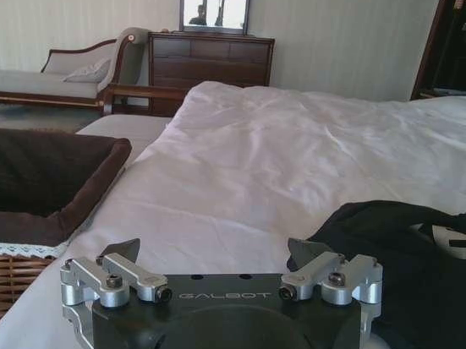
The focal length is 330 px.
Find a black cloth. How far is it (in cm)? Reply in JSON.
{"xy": [421, 323], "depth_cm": 28.7}
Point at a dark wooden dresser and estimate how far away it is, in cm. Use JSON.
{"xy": [184, 59], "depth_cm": 300.4}
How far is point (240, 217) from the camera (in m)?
0.447
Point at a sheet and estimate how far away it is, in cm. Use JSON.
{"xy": [250, 166], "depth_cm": 63.7}
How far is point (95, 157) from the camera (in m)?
0.614
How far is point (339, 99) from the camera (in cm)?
151.0
